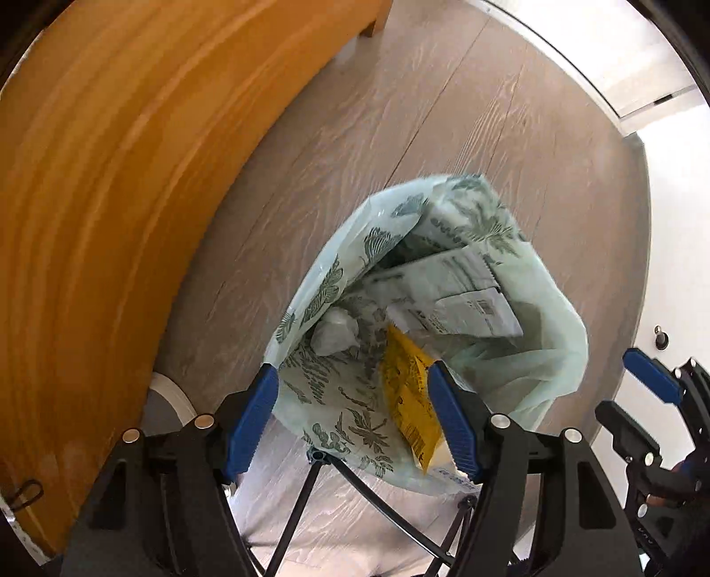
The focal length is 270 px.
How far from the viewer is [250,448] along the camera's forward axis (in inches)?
3.17

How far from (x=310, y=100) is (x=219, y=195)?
24.2cm

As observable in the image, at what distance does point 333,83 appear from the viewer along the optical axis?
1.234ft

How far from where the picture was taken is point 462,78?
40.2 cm

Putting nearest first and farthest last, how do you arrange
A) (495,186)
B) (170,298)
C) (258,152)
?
1. (170,298)
2. (258,152)
3. (495,186)

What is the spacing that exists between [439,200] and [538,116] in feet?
1.93

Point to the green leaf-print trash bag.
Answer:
[546, 355]

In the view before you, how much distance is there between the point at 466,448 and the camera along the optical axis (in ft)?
0.24

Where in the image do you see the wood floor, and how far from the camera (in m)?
(443,132), 0.402 m

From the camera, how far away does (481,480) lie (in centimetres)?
6.1

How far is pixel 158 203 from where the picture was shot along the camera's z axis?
0.18 m

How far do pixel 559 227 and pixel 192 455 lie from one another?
2.112 ft

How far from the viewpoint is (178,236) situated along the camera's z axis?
24.6 centimetres

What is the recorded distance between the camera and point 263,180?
14.73 inches

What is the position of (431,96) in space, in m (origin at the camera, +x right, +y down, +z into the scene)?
(0.151, -0.382, 0.396)

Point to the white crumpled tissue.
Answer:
[335,333]

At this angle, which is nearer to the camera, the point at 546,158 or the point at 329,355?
the point at 329,355

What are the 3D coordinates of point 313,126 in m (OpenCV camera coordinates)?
(-0.061, -0.278, 0.378)

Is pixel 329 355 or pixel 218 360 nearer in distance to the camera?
pixel 329 355

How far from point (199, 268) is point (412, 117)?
1.422 feet
